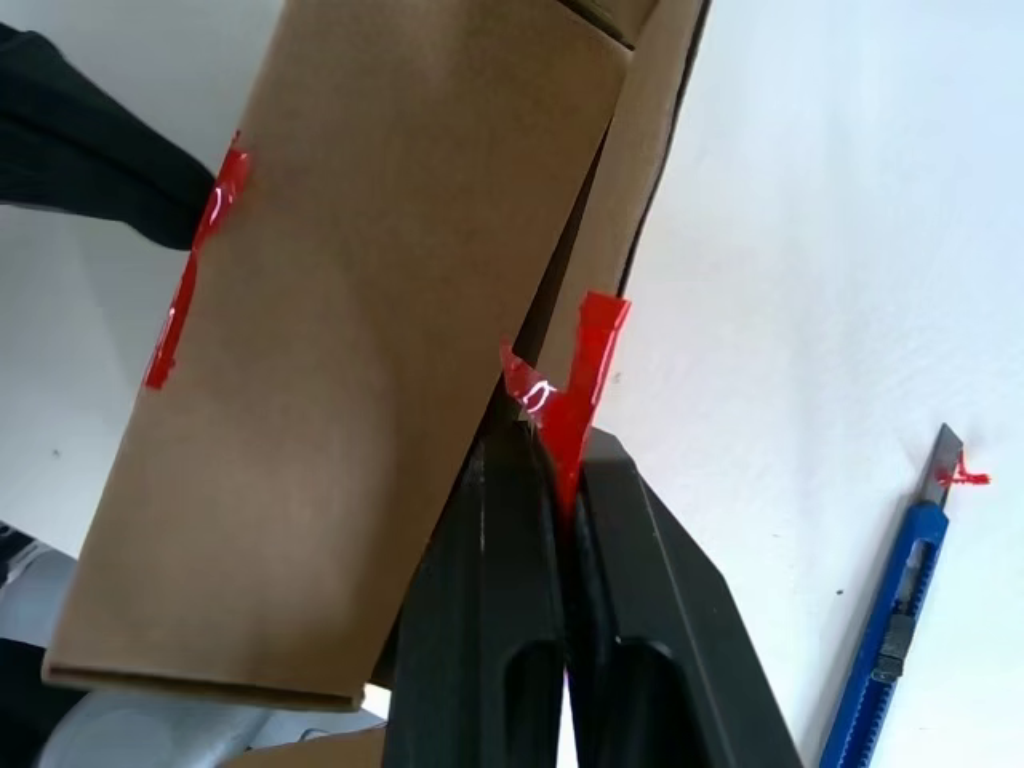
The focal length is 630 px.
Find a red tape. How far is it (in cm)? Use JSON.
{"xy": [232, 175], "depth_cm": 11.1}
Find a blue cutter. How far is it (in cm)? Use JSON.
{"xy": [876, 671], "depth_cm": 20.8}
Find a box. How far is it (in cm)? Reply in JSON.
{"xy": [456, 156], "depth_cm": 12.4}
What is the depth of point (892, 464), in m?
0.21
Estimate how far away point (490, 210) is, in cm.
12.7
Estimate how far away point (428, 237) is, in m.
0.12
